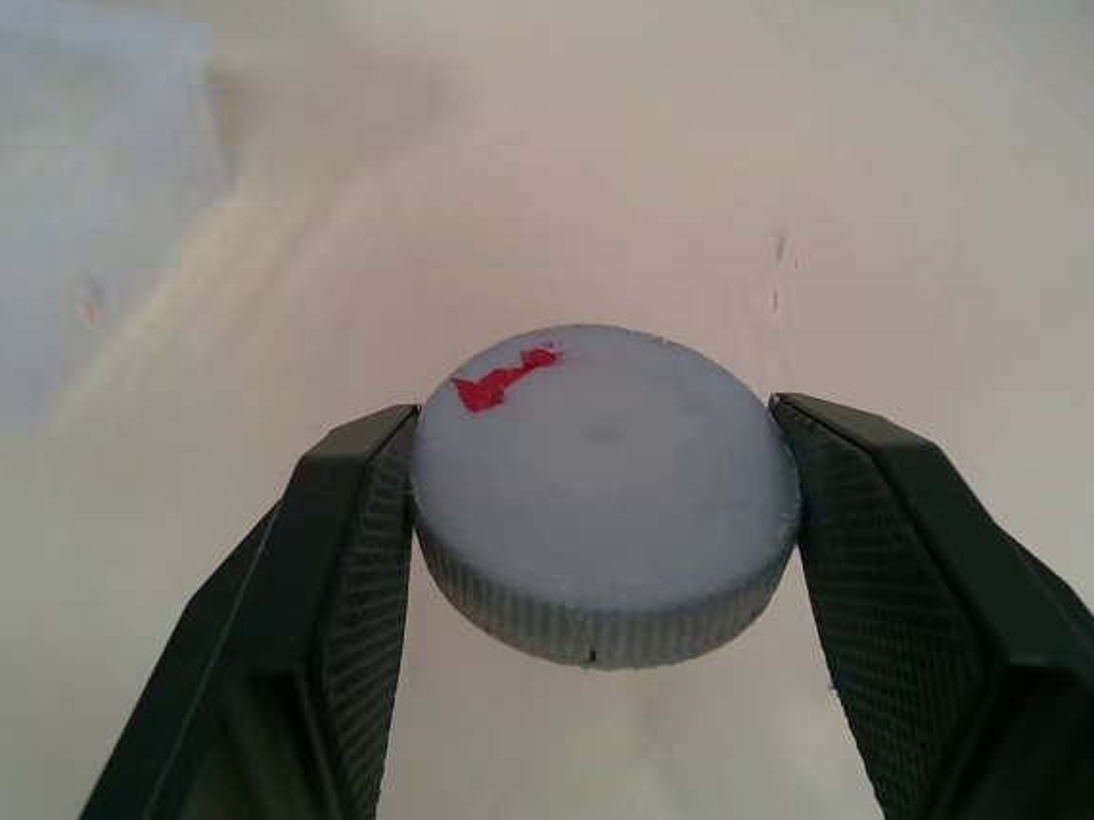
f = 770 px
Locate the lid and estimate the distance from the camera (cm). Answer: [600, 485], 8.7cm
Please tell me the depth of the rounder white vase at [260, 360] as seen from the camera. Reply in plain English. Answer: The camera can't see the rounder white vase from here.
